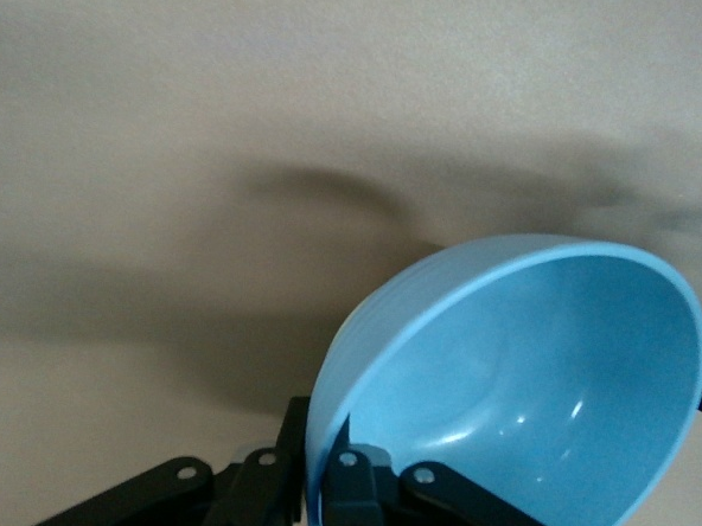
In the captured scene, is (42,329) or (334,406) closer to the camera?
(334,406)

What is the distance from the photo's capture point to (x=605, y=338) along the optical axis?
17.1cm

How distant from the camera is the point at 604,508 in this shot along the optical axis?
0.545 ft

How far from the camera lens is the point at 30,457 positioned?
23.0 cm

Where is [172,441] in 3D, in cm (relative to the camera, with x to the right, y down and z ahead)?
(-9.7, 9.7, 24.6)

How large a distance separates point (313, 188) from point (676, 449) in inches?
6.69

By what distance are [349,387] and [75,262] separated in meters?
0.146

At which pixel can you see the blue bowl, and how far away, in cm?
[522,382], 19.3 cm

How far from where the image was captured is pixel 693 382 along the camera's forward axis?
0.152 metres

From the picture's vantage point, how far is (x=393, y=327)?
0.386ft

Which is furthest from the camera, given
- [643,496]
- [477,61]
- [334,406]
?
[477,61]

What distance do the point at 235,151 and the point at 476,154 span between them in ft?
0.367

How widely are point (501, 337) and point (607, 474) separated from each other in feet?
0.204

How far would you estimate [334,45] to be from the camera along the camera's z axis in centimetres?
18.7

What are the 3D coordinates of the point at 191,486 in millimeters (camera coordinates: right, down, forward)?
(-37, 52, 105)

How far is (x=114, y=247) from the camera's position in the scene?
19.8 centimetres

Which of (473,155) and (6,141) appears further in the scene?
(473,155)

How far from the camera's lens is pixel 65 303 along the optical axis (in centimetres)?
20.3
